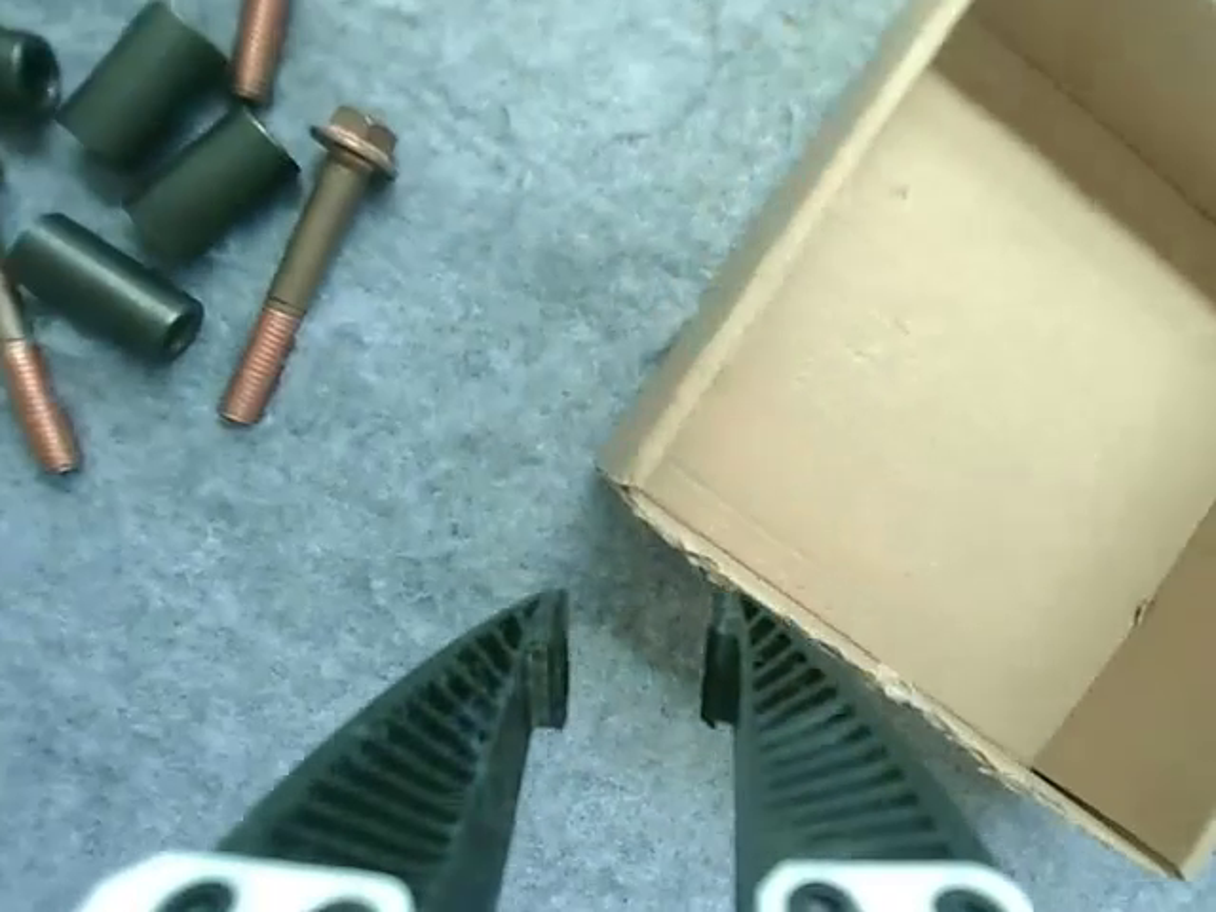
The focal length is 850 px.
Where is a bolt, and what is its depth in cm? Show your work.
Pixel: (304, 257)
Edges: (269, 401), (365, 113)
Size in the image = √((365 − 269)² + (401 − 113)²) = 304 px
True size ≈ 6.9 cm
Depth = focal length × true size / size in the image = 850 × 6.9 / 304 = 19.3 cm
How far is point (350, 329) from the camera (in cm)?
20.4
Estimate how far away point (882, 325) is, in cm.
22.2
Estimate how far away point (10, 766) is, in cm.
19.8
